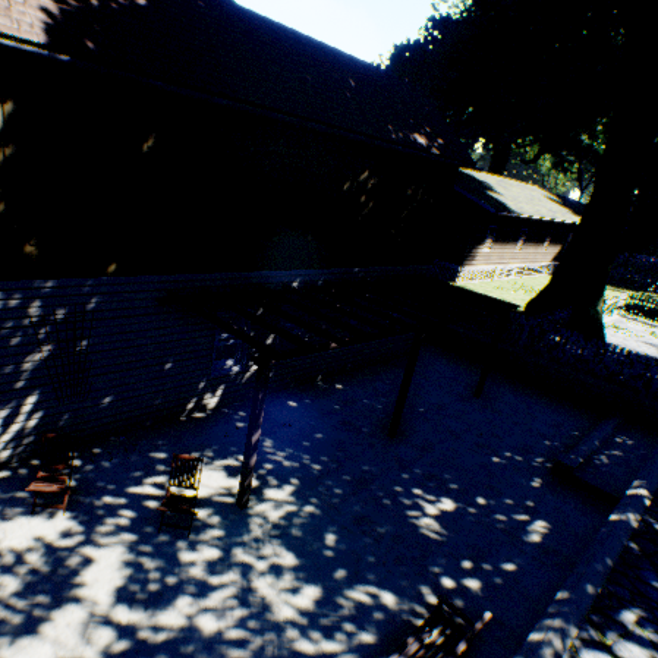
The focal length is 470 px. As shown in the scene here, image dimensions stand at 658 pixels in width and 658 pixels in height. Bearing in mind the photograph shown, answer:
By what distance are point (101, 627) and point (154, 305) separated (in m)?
5.57

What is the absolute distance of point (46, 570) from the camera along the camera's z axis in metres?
6.30

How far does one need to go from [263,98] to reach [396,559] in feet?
29.4

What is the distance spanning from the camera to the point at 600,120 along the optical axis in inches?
999

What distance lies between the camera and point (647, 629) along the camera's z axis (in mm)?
6622

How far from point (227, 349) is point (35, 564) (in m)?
9.26

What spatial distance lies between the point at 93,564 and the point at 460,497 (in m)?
7.21

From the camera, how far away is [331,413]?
41.0ft

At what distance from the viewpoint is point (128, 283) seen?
8601mm

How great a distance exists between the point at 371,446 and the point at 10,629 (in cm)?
779

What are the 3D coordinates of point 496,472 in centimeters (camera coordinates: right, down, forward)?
(386, 339, 1148)

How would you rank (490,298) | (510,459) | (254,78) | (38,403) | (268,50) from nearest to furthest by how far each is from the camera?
(38,403)
(254,78)
(268,50)
(510,459)
(490,298)

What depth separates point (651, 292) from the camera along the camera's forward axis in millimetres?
39959

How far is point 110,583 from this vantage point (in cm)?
636

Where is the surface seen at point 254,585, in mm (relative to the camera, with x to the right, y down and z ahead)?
(-1151, 3853, 6930)

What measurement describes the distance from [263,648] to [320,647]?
0.78 m

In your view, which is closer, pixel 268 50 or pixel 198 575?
pixel 198 575

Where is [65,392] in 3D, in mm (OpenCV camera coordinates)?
(-5002, 1191, 8379)

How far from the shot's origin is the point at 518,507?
1033 cm

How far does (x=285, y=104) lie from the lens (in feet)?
32.1

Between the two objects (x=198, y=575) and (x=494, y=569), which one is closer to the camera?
(x=198, y=575)

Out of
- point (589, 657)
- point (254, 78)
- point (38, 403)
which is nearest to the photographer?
point (589, 657)

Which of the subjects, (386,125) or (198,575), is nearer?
(198,575)
